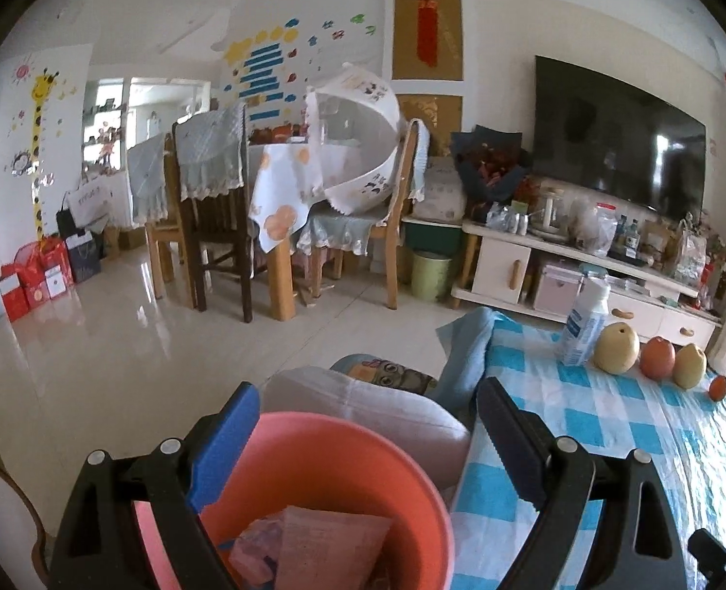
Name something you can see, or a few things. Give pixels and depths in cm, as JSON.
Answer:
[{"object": "cushioned chair", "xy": [373, 403], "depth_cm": 29.5}, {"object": "pink plastic bucket", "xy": [334, 476], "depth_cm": 22.3}]

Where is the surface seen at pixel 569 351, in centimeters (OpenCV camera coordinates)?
(30.5, 8.2, 35.8)

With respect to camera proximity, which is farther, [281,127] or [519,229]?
[281,127]

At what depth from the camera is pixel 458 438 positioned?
0.876 ft

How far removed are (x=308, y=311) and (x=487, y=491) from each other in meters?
1.282

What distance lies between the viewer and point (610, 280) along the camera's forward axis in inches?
43.19

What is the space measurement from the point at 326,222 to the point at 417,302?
0.625 m

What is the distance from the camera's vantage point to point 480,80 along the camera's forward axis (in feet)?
3.989

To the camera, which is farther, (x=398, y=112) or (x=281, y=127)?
(x=281, y=127)

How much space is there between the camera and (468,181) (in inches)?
50.95

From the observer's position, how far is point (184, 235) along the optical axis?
1.203 metres

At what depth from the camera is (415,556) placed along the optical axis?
15.5cm

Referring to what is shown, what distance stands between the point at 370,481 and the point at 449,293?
1435 millimetres

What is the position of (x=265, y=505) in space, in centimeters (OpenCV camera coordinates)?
(-9.6, 20.4, 22.7)

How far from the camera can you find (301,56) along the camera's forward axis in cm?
155.4

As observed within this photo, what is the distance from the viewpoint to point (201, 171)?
97.6cm

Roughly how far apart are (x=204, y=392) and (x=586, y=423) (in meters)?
1.057

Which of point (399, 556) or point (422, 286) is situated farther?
point (422, 286)
